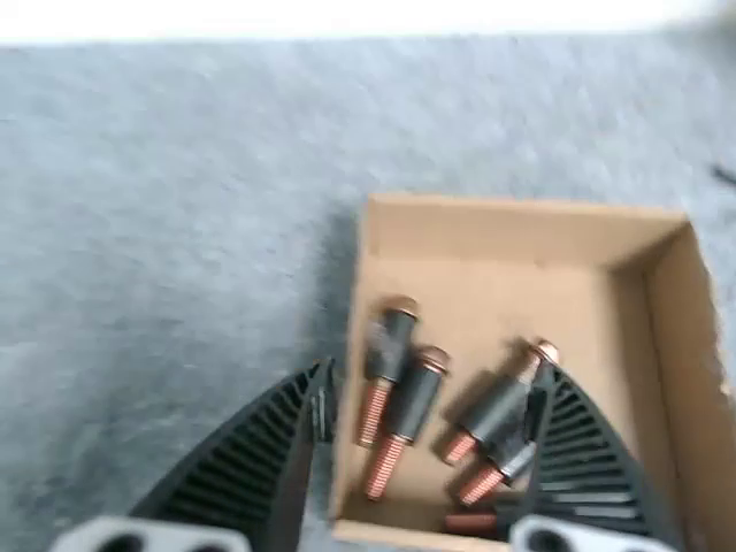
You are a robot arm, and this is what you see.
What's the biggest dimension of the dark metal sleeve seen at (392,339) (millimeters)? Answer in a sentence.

Lengthwise, the dark metal sleeve seen at (392,339) comes in at around 32 millimeters.

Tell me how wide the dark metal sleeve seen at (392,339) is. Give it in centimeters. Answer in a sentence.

From the image, the width of the dark metal sleeve seen at (392,339) is estimated at 1.7 centimeters.

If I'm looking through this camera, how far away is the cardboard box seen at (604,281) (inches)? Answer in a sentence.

Relative to the camera, the cardboard box seen at (604,281) sits at a depth of 10.8 inches.

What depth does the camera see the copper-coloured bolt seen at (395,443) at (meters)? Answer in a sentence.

In camera coordinates, the copper-coloured bolt seen at (395,443) has a depth of 0.229 meters.

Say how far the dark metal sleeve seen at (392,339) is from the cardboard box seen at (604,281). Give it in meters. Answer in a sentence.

A straight line from the dark metal sleeve seen at (392,339) to the cardboard box seen at (604,281) would be 0.120 meters long.

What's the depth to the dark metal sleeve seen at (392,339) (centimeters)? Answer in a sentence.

The range from the camera to the dark metal sleeve seen at (392,339) is 24.0 centimeters.

